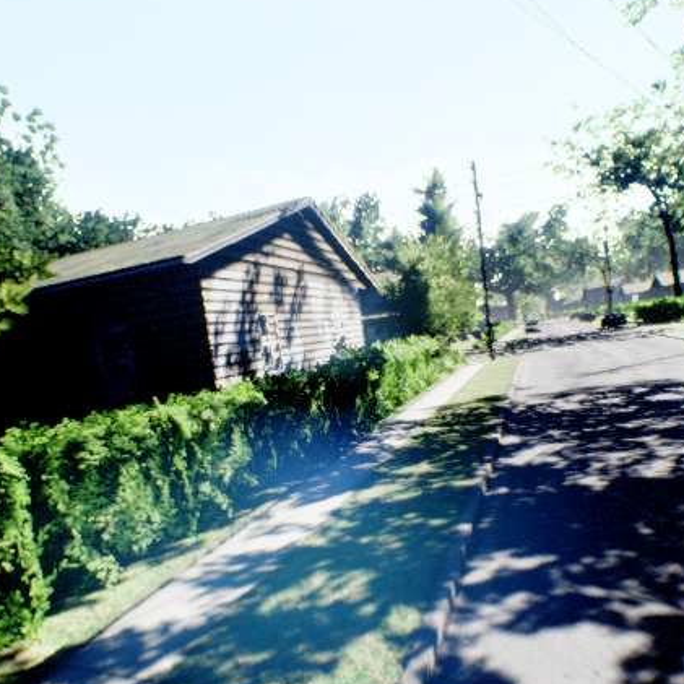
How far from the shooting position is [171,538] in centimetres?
759

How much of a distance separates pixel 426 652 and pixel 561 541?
281cm

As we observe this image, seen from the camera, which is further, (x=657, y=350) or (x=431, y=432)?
(x=657, y=350)

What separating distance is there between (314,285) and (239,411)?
8.28m

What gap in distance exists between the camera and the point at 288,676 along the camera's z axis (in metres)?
3.87

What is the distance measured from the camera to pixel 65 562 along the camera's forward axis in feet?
18.1

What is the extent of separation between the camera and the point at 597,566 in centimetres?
540

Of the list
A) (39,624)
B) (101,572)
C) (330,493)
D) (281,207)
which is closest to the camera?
(39,624)

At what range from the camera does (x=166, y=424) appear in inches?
302

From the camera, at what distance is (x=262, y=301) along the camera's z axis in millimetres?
12994

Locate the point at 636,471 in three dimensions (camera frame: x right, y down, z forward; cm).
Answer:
(466, 210, 835)

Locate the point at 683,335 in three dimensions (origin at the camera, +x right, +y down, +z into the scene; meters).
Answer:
(21.44, -0.24, 34.16)

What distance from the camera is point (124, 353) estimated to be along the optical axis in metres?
21.8

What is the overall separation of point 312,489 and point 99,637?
184 inches

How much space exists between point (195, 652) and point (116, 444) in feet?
10.3

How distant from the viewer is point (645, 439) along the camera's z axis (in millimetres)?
10264

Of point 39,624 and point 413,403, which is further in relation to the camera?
point 413,403

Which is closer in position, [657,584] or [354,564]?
[657,584]

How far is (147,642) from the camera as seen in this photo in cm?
457

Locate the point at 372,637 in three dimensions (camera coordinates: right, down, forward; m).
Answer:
(0.26, 2.57, 4.29)

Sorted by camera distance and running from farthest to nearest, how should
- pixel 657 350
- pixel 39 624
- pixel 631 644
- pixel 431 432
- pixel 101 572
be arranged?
pixel 657 350 > pixel 431 432 > pixel 101 572 > pixel 39 624 > pixel 631 644

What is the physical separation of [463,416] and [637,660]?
10.7 meters

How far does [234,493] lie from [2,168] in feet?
109
